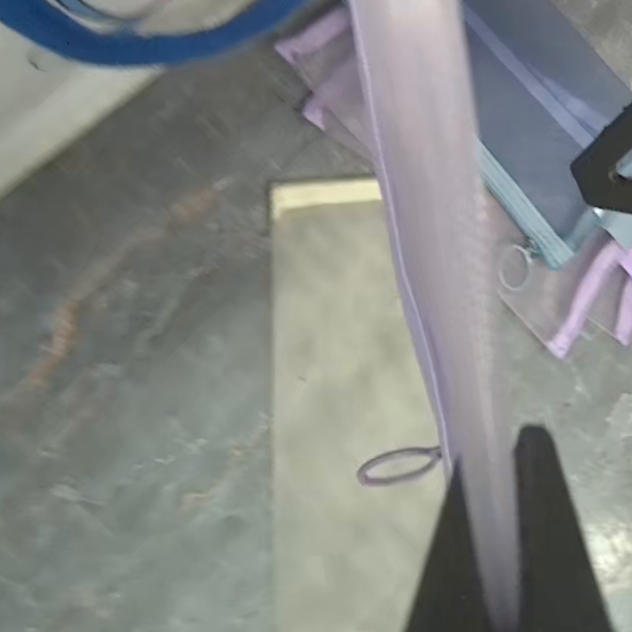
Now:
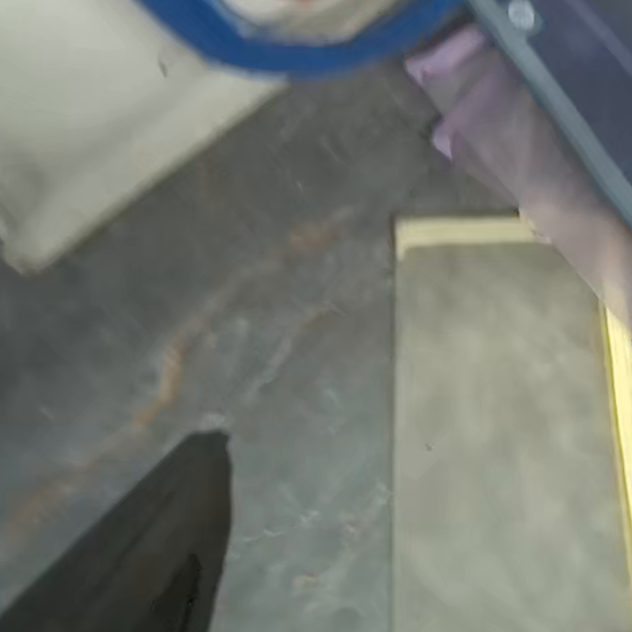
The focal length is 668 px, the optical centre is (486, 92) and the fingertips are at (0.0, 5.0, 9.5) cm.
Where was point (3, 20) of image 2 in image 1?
out of view
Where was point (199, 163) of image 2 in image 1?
[84, 144]
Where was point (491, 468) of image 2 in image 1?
[358, 392]
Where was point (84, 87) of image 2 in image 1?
out of view
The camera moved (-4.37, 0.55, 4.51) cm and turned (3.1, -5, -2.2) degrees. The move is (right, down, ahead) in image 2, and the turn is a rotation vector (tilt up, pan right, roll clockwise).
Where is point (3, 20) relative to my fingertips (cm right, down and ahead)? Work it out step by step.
In image 1: out of view, so can't triangulate
Depth ≈ 18.4 cm
Right of the camera = (x − centre x) × depth / focal length = (3 − 486) × 18.4 / 668 = -13.3 cm
Down from the camera = (y − centre y) × depth / focal length = (20 − 92) × 18.4 / 668 = -2.0 cm
From the fingertips = (right, down, depth) − fingertips = (-13.3, -2.0, 18.4) − (0.0, 5.0, 9.5) = (-13.3, -7.0, 8.9) cm
Would closing now pinch that exact spot? no
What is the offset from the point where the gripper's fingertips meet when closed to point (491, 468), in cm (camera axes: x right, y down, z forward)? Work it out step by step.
In image 1: (358, 392)
Lens distortion: small
Corrected for the turn = (358, 392) rotated by (-3.1, 5, 2.2) degrees = (403, 428)
Disparity in x = 403 − 491 = -88 px
Pixels from centre = 403 − 486 = -83 px
Depth = (focal length × move right − pixels from centre × move ahead) / disparity = (668 × (-4.37) − (-83) × 4.51) / (-88) = (-2919.16 − (-374.33)) / (-88) = -2544.83 / (-88) = 28.9 cm
Right of the camera ≈ 0.2 cm
Down from the camera ≈ 15.2 cm
From the fingertips = (right, down, depth) − fingertips = (0.2, 15.2, 28.9) − (0.0, 5.0, 9.5) = (0.2, 10.2, 19.4) cm
Would closing now pinch that exact spot? no
